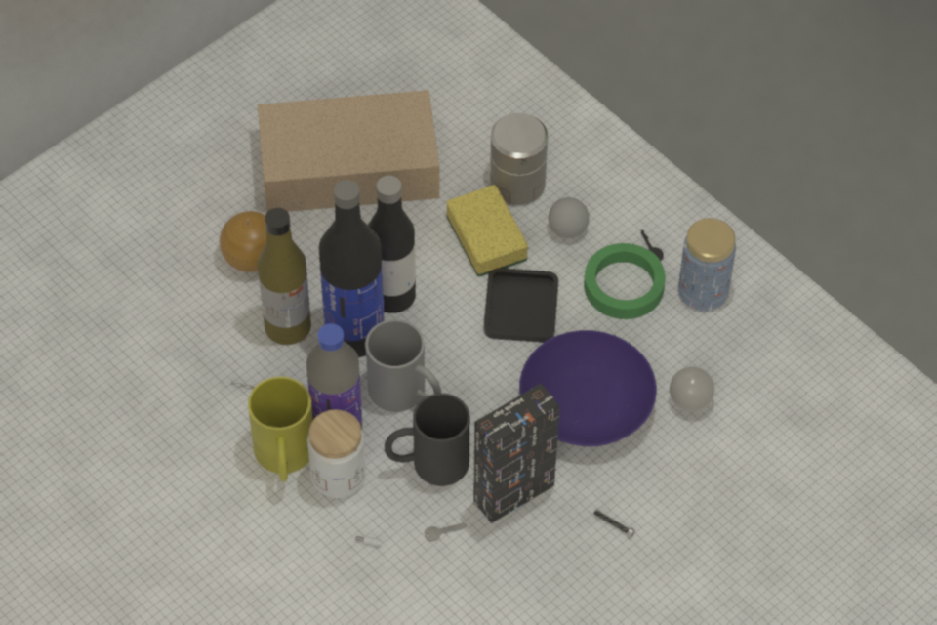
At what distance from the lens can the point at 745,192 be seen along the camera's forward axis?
13.658 feet

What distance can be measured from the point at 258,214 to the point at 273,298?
0.161 metres

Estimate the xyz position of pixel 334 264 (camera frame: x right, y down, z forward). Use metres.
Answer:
(-0.161, -0.058, 2.999)

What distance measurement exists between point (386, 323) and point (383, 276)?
0.085 metres

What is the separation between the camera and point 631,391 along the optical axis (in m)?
3.116

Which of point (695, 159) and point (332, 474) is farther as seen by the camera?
point (695, 159)

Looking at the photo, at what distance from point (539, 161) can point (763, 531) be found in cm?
57.1

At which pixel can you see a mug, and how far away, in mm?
(397,366), 3028 mm

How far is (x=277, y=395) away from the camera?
119.92 inches

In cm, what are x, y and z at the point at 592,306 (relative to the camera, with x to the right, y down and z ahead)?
(16.0, -0.8, 320.0)

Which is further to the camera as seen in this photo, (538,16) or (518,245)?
(538,16)

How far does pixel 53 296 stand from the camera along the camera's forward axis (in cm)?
320.5

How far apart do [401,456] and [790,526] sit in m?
0.478

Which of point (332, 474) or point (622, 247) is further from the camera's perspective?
point (622, 247)

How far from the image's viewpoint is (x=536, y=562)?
9.810 feet

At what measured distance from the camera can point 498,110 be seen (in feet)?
11.094

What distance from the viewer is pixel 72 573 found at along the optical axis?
117.26 inches

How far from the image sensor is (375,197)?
3.279m
